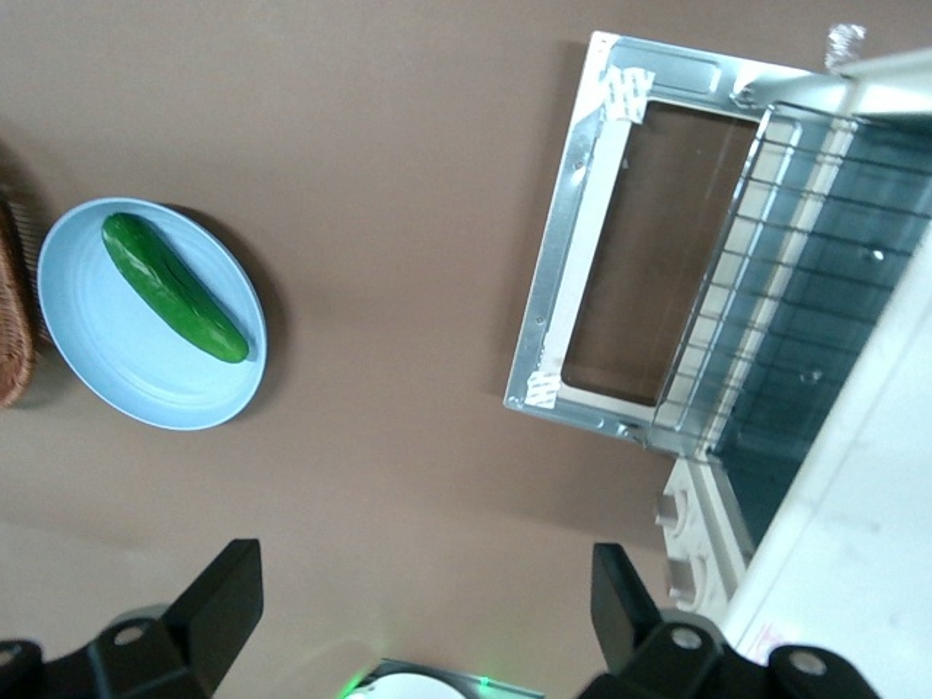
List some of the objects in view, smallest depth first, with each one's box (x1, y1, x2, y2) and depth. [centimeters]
- white toaster oven: [505, 33, 932, 654], 39.9 cm
- green cucumber: [102, 213, 249, 363], 47.2 cm
- brown wicker basket: [0, 201, 36, 408], 53.8 cm
- light blue plate: [38, 198, 266, 430], 54.8 cm

